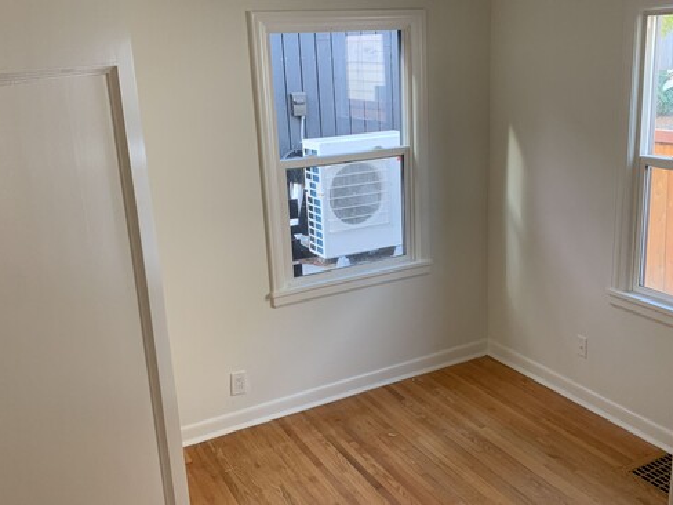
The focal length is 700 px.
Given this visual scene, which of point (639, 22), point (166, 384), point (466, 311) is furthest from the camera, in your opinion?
point (466, 311)

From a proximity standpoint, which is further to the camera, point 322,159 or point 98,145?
point 322,159

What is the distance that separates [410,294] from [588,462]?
52.0 inches

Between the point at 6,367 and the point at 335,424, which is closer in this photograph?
the point at 6,367

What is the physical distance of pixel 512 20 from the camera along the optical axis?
3624 millimetres

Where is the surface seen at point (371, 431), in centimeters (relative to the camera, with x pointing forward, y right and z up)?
(351, 18, -90)

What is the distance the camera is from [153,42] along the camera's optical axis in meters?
3.00

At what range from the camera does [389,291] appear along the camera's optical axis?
12.7 ft

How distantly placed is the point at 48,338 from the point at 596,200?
3.04m

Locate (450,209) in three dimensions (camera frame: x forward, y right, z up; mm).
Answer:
(3929, 647, 247)

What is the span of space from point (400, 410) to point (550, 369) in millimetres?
882

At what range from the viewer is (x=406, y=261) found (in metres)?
3.92

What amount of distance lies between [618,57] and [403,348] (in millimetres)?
1932

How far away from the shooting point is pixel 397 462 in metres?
3.21

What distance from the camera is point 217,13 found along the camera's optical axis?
3.09 metres

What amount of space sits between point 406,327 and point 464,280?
46 centimetres

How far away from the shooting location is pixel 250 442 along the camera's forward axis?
348cm

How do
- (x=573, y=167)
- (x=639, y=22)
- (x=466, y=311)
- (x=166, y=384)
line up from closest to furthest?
(x=166, y=384) < (x=639, y=22) < (x=573, y=167) < (x=466, y=311)

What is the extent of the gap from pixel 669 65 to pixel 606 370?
151 centimetres

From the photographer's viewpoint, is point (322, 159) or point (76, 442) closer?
point (76, 442)

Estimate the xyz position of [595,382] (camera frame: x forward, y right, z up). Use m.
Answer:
(3.54, 1.34, -0.68)

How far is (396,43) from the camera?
362 centimetres

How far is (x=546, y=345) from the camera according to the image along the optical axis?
382cm
